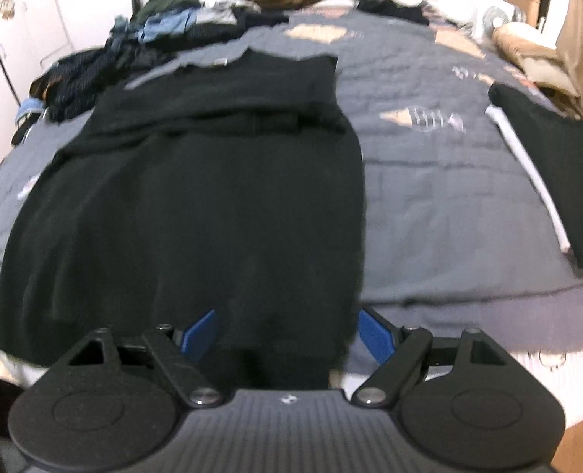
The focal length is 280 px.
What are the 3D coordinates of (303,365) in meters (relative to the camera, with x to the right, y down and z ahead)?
(0.009, 0.095, 0.195)

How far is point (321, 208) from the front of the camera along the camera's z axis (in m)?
0.262

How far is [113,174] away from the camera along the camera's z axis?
0.300 metres

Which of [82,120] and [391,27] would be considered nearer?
[82,120]

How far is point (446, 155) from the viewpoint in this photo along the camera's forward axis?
32.0cm

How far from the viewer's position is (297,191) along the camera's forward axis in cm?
28.1

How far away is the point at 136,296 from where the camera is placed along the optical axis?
227mm

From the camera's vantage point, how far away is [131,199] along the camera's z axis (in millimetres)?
290

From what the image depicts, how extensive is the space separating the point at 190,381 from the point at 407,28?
1273mm

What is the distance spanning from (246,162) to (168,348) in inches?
10.54

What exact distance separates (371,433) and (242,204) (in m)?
0.249

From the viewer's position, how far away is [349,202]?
10.34 inches

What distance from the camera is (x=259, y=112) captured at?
0.365 meters

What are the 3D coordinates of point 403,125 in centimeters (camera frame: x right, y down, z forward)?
(16.1, -16.1, 36.7)

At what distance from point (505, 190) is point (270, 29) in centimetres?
95.7

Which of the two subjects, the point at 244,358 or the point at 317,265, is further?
the point at 317,265

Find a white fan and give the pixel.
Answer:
(496, 16)

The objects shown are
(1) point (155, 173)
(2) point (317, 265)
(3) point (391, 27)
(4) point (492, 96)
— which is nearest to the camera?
(2) point (317, 265)
